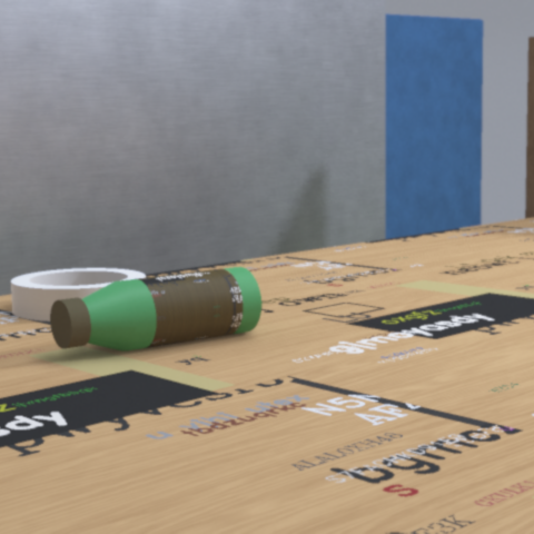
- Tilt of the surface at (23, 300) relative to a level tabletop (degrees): 90
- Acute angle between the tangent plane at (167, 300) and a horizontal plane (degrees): 64
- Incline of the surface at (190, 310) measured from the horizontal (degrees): 85
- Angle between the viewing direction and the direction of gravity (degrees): 82
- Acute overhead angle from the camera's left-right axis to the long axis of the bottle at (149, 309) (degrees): 36
